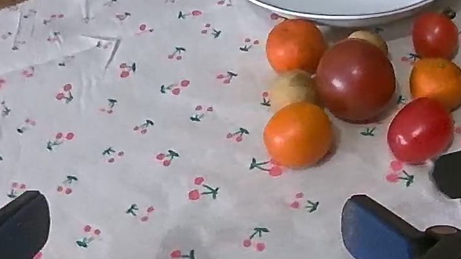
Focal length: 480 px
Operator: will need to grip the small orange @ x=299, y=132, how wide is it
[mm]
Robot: 34
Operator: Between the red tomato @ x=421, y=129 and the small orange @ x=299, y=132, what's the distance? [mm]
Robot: 60
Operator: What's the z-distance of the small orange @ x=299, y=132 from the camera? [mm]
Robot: 225
